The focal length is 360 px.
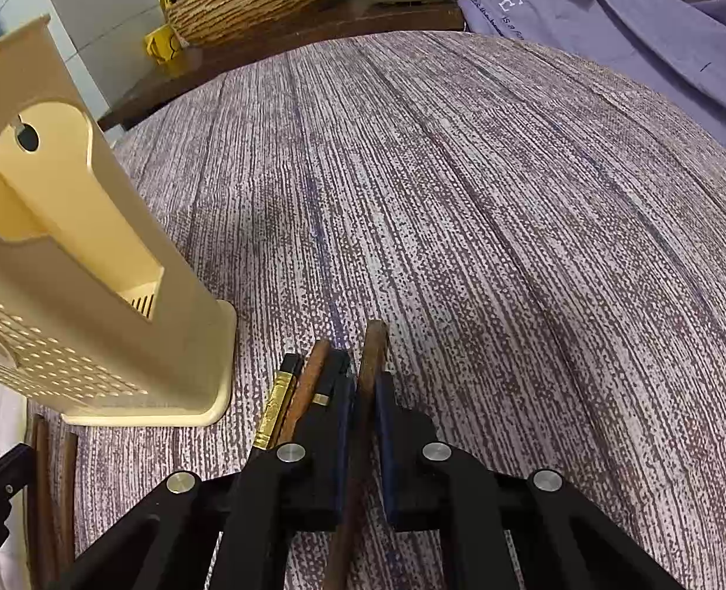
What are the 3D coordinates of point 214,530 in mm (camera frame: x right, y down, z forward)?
(-33, 52, 63)

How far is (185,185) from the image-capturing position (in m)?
0.249

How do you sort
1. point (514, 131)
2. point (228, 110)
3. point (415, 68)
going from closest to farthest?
point (514, 131) < point (415, 68) < point (228, 110)

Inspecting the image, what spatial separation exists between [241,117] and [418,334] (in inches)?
10.86

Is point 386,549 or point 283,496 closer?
point 283,496

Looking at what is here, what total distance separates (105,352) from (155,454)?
76 mm

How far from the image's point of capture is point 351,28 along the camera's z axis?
464 mm

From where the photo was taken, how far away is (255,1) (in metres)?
0.452

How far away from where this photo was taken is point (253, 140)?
26.1 cm

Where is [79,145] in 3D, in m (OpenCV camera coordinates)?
(-0.094, -0.049, 0.083)

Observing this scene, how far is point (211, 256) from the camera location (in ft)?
0.642

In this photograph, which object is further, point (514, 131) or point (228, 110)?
point (228, 110)

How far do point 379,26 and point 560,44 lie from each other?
28.8cm

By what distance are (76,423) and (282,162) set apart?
21.4 centimetres

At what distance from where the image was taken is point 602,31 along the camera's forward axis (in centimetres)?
32.9

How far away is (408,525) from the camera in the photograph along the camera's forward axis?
2.54 inches

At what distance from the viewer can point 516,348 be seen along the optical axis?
0.127 metres

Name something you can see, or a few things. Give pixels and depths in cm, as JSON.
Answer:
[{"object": "gold-banded black chopstick", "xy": [278, 400], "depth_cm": 13.1}, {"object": "brown wooden chopstick", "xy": [371, 359], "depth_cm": 13.4}]
